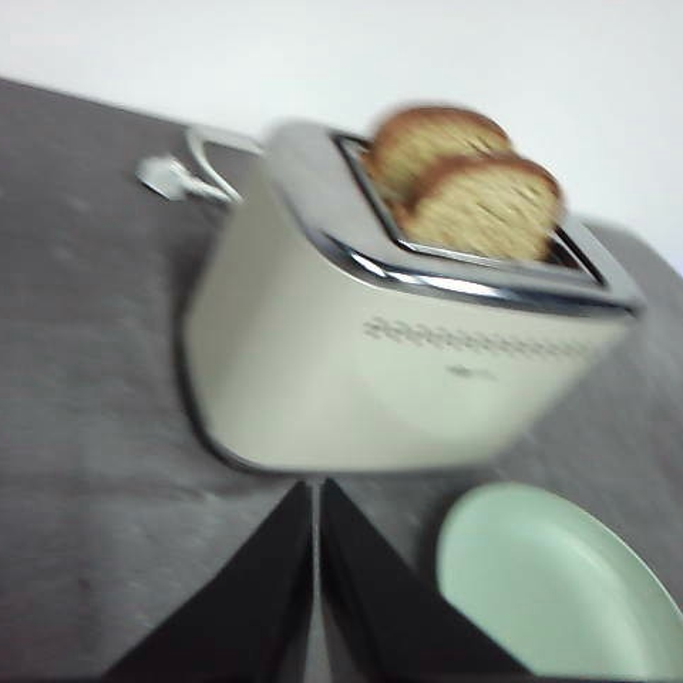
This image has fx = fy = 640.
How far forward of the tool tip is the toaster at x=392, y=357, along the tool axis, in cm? The toaster at x=392, y=357: 21.5 centimetres.
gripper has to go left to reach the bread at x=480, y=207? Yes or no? no
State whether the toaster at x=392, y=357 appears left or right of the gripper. Right, as far as I can tell.
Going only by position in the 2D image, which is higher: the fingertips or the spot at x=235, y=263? The spot at x=235, y=263 is higher in the 2D image.
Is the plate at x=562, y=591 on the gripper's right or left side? Should be right.
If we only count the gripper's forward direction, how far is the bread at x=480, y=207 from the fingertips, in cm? 25.4 centimetres forward.
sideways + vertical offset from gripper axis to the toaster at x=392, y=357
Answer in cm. You'd move 3.9 centimetres right and 5.8 centimetres down.
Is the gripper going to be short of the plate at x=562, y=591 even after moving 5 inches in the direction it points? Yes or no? yes
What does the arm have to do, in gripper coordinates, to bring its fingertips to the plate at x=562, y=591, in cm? Shift 17.3 centimetres right, 25.5 centimetres down and 26.3 centimetres forward.
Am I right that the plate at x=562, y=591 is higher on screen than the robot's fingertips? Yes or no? No.
